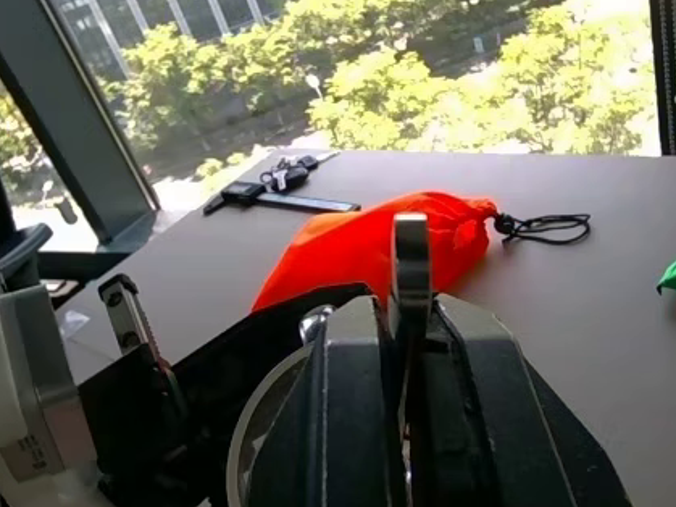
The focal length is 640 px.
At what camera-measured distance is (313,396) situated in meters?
0.07

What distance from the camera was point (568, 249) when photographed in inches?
19.10

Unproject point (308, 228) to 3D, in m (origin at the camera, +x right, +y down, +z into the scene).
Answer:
(-0.024, -0.020, 0.559)

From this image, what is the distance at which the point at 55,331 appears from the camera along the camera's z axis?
0.18 metres

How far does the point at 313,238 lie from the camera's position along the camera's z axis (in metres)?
0.53

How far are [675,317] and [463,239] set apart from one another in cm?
16.4

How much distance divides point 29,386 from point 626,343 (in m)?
0.34

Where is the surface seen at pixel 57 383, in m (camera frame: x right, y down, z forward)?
(-0.078, 0.036, 0.176)

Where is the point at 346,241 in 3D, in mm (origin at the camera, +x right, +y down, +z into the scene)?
(7, -8, 513)

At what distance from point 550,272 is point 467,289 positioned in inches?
2.45

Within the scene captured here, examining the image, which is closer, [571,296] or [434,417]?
[434,417]

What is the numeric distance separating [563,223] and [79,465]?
1.398 feet

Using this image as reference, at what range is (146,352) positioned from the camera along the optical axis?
194 millimetres

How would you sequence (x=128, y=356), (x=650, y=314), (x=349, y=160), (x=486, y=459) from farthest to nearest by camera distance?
(x=349, y=160), (x=650, y=314), (x=128, y=356), (x=486, y=459)

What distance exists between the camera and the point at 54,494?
0.19 meters

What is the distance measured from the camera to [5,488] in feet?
0.60

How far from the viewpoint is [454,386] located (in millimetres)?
71

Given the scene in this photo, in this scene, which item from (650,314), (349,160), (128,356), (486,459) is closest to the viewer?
(486,459)

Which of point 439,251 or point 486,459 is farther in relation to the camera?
point 439,251

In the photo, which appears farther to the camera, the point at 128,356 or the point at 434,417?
the point at 128,356

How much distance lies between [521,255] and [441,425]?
0.45 m

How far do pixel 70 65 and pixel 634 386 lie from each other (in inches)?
50.64

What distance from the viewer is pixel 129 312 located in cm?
20.6
